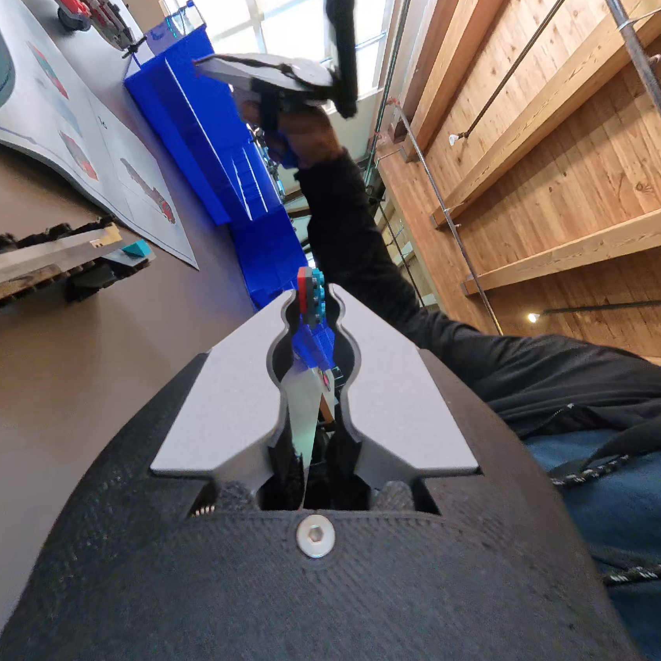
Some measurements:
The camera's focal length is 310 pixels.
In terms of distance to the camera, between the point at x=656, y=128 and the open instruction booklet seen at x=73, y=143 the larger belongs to the point at x=656, y=128.
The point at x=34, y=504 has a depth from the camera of 3.3 inches.
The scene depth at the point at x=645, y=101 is 86.3 inches.
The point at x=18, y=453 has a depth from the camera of 3.3 inches.
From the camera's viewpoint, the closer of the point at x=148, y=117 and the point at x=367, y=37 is the point at x=148, y=117.
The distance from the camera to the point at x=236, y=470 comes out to 2.6 inches.
